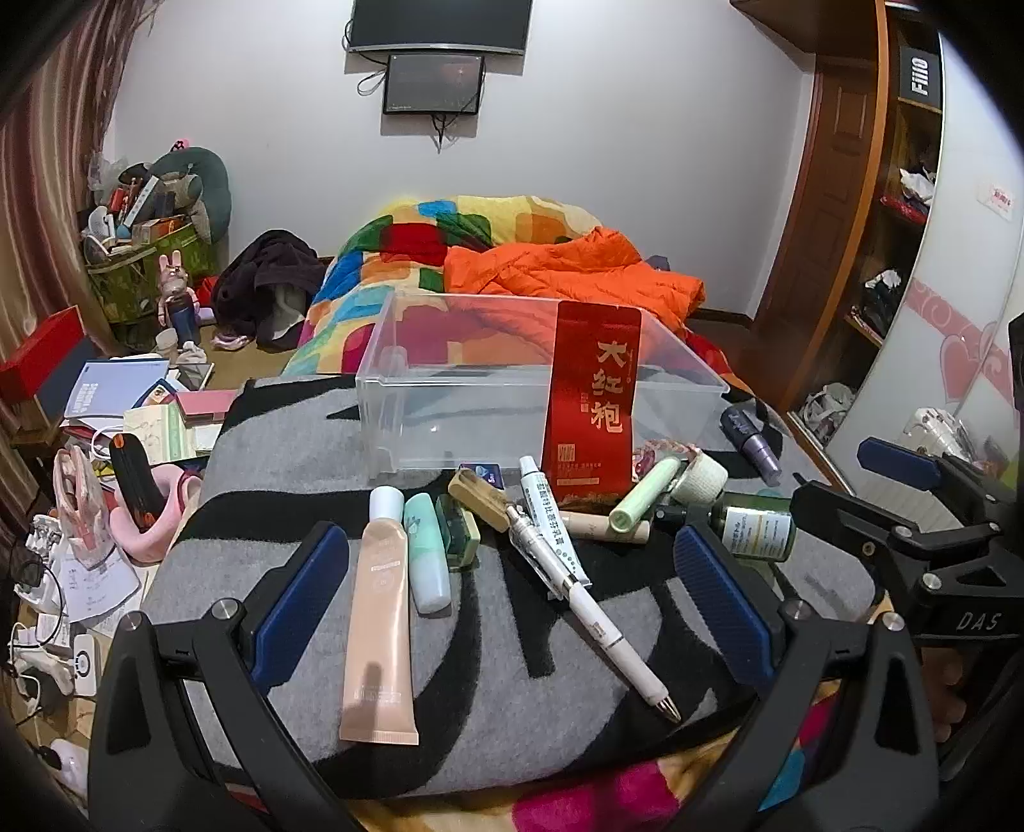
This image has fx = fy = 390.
**Question:** An arrow in the image starts at the red tea pouch and ends at the white cap at <385, 498>. Ignoring vertical movement, which way does it point, left or right?
**Answer:** left

**Question:** If this photo were rotated 180 degrees, would the red tea pouch end up to the left or right of the white cap at <385, 498>?
**Answer:** left

